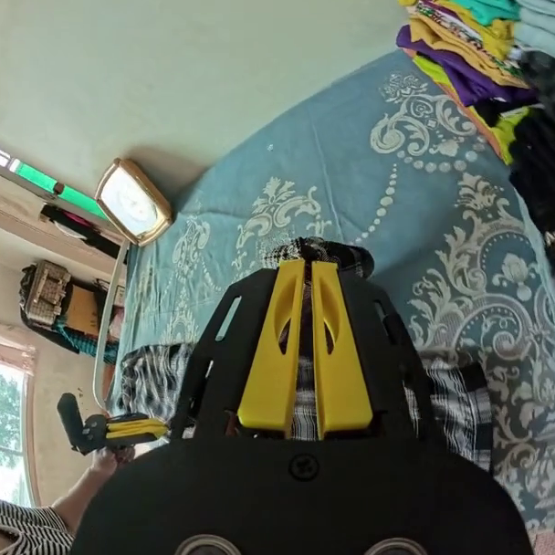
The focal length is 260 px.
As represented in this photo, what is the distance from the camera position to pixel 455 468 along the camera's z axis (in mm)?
39

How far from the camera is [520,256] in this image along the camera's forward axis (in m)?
0.24

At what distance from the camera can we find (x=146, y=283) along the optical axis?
1098mm

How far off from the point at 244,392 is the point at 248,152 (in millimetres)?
867

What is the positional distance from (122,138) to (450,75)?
1100mm

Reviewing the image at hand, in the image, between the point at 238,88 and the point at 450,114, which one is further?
the point at 238,88

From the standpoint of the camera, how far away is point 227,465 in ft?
0.15

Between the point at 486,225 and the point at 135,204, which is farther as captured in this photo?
the point at 135,204

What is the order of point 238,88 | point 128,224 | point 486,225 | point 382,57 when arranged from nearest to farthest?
point 486,225 → point 382,57 → point 238,88 → point 128,224

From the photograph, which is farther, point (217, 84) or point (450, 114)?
point (217, 84)

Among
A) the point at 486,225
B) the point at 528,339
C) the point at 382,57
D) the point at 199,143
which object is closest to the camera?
the point at 528,339

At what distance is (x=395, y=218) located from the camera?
38.7cm

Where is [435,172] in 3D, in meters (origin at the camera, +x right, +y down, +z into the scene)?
(0.261, -0.176, 0.354)

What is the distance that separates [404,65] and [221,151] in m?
0.71

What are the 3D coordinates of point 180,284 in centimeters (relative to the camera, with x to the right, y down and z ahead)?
(-33.4, 2.4, 85.2)

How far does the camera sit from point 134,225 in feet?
3.98

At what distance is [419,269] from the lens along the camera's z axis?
1.100ft

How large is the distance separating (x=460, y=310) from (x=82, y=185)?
5.239 ft

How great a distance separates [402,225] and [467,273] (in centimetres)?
13.2

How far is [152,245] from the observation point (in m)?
1.19

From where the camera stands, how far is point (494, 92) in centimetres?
19.6

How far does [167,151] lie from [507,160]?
1081 mm

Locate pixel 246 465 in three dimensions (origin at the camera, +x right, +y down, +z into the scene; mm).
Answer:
(-8, 40, 47)
